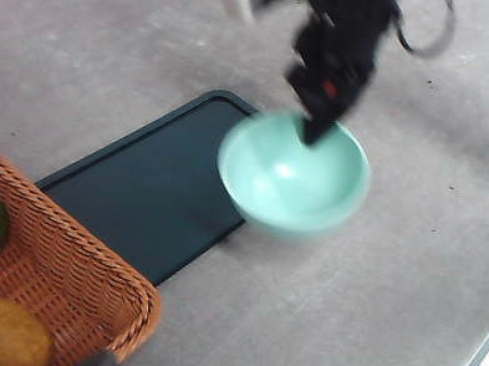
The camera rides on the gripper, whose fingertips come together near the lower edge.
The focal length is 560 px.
Along the gripper's pointing direction, how far is the fingertip plane from the bowl near (294, 171)?
A: 92.0 cm
B: 41.8 cm
C: 202.4 cm
D: 445.2 cm
B

How far does the camera sit from the brown fruit near (0, 344)?
A: 39.4 cm
B: 188.8 cm
C: 18.0 cm
D: 86.2 cm
A

Left of the end effector or right of it, where's the brown fruit near (0, 344)?
A: right
B: left
B

left or right of the gripper, the wicker basket near (83, 289)?
A: right
B: left
B

The gripper needs to line up with the bowl near (294, 171); what side-to-side move does that take?
A: right by 3.5 cm
B: left by 3.5 cm
B

